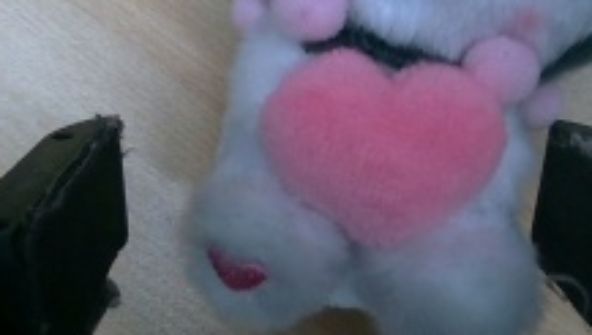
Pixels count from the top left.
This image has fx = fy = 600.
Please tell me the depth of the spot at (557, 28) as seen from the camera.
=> About 78 millimeters
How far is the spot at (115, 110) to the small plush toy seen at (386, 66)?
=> About 70 millimeters
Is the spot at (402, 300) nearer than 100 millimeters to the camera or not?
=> Yes
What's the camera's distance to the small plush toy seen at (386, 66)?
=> About 78 millimeters
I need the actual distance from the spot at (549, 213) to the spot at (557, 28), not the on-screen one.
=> About 31 millimeters
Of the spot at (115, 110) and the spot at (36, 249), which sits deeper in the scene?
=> The spot at (115, 110)
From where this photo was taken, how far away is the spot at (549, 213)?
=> About 94 millimeters
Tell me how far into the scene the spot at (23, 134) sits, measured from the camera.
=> About 128 millimeters
